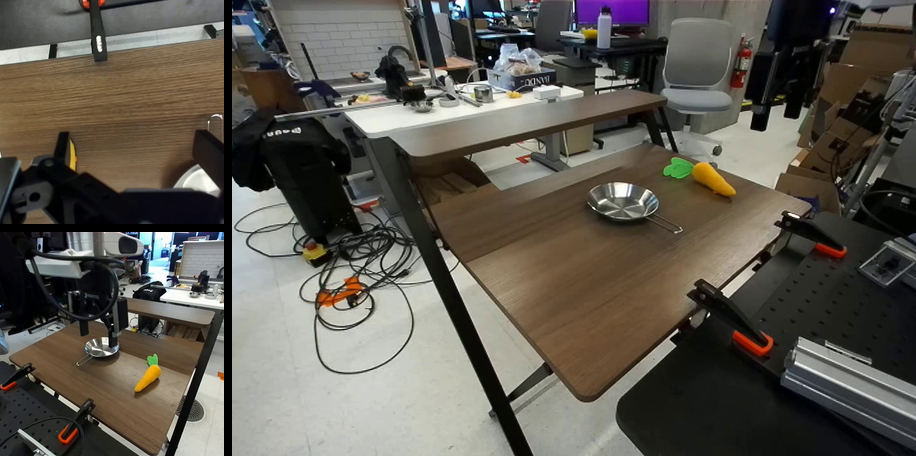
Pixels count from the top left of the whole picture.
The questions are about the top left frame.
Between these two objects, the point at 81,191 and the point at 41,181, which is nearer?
the point at 81,191

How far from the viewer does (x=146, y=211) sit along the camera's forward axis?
0.254ft

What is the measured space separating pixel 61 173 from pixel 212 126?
308 mm

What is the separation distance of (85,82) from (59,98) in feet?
0.152

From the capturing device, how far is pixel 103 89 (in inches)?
13.27

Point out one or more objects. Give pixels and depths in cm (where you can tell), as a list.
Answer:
- pan [191, 180]: 36.5 cm
- carrot [72, 157]

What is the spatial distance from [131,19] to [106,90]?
0.103 m

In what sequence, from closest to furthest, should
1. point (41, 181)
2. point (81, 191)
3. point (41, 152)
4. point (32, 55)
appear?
point (81, 191), point (41, 181), point (41, 152), point (32, 55)

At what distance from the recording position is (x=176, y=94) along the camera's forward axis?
0.342 m

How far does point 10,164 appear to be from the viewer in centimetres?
10.8

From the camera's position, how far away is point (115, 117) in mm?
349

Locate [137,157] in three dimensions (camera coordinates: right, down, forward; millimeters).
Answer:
(41, 73, 369)

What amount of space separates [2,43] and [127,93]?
0.193 metres

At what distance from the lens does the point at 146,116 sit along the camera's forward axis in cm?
35.1

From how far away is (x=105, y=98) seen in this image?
0.341 m

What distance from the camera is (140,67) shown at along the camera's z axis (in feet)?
1.081

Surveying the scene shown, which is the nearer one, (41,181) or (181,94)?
(41,181)

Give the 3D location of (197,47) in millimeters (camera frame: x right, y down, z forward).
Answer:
(116, -89, 325)
